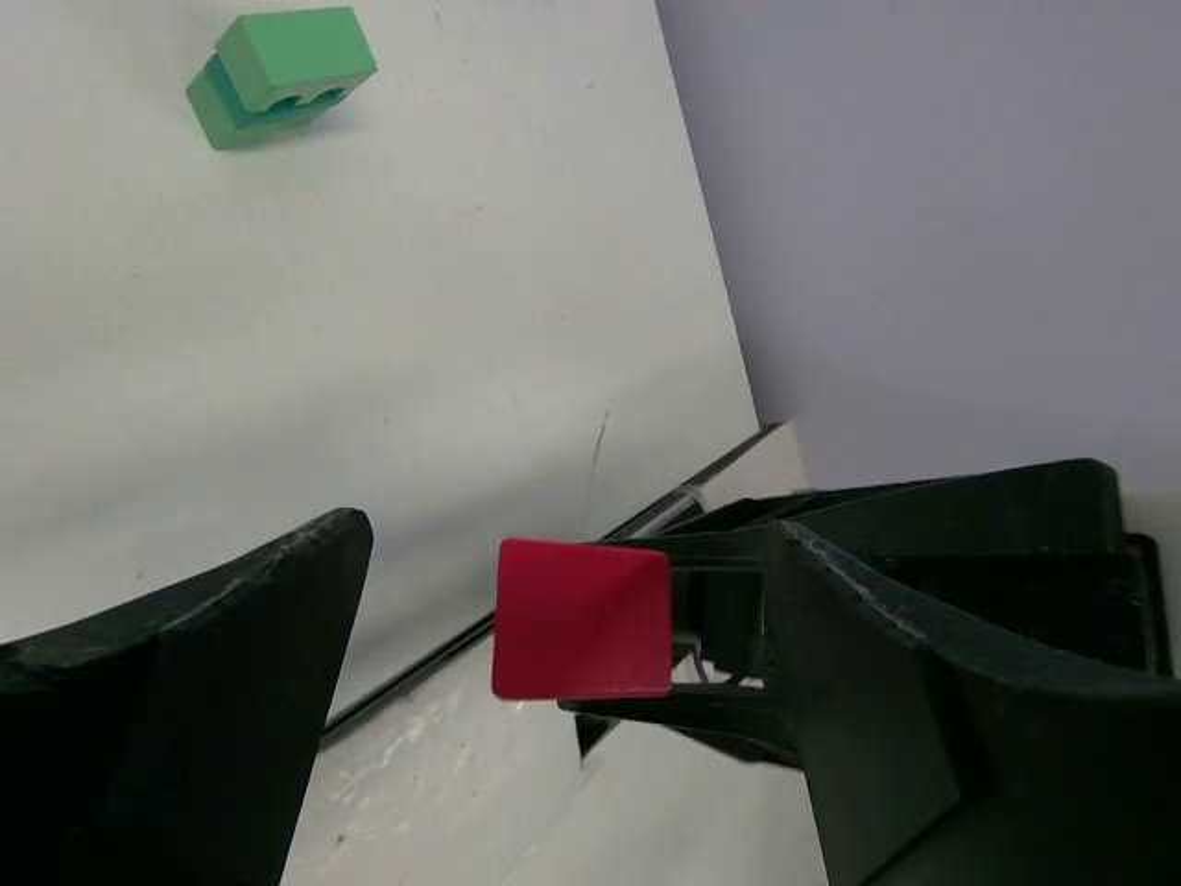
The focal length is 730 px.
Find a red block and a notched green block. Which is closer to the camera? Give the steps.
Red block: pixel (584, 610), depth ~ 14.7 cm
Notched green block: pixel (301, 56), depth ~ 31.4 cm
Comparison: 14.7 < 31.4
Answer: red block
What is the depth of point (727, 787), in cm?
64.8
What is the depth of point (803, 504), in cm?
21.3
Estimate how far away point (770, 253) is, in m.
0.708
